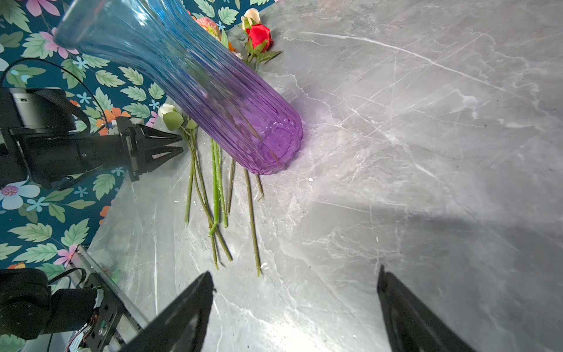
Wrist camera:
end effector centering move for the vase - Left: 11.2 cm and up: 10.6 cm.
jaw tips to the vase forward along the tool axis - 11.6 cm.
